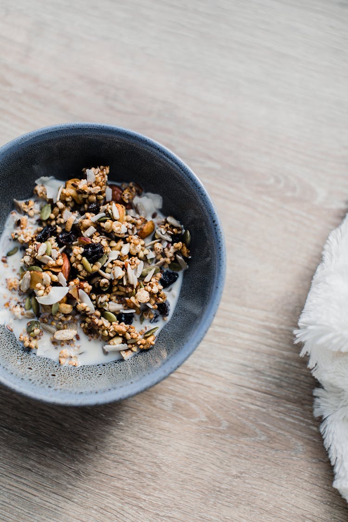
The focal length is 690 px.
How long is the coconut flake at column 53, row 295 in reality (centimeters)?
1.8 cm
Work out how far the coconut flake at column 53, row 295 is from the camera's viewpoint. Answer in centimeters.
37.6 cm
